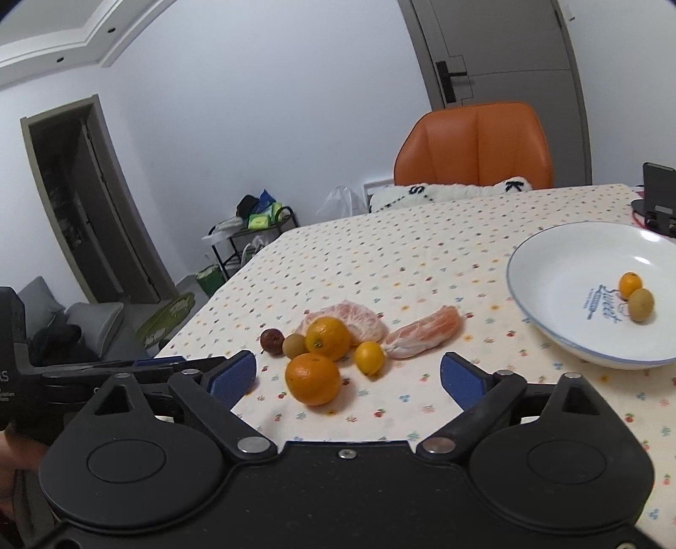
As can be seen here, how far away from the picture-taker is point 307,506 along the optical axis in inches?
1.63

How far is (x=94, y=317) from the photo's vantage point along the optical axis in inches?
49.27

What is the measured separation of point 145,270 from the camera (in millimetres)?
2516

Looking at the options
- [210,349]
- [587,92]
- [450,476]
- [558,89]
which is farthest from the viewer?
[558,89]

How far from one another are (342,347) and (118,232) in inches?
118.49

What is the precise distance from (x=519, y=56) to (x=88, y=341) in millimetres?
2643

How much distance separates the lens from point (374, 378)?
0.242 meters

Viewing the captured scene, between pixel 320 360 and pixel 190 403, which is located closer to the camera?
pixel 190 403

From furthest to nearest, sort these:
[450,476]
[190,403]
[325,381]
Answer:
[325,381] → [190,403] → [450,476]

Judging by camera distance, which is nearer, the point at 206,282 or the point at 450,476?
the point at 450,476

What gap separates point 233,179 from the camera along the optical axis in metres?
2.045

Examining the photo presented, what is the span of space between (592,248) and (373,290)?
252mm

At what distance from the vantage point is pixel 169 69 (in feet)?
5.457

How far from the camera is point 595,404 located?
6.1 cm

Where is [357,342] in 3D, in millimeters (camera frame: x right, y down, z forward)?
(9, 56, 278)

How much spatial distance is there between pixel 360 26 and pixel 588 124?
1.353 meters

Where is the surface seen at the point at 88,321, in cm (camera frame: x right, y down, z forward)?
(-137.6, 22.2, 124.6)

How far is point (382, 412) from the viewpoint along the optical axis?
8.31 inches

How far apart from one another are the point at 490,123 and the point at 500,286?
64.5 cm

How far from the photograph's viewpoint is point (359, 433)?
0.200 metres

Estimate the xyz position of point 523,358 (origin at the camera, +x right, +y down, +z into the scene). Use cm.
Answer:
(13.3, 6.0, 20.8)

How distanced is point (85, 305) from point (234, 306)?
1.707 m

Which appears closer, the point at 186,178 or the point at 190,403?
the point at 190,403
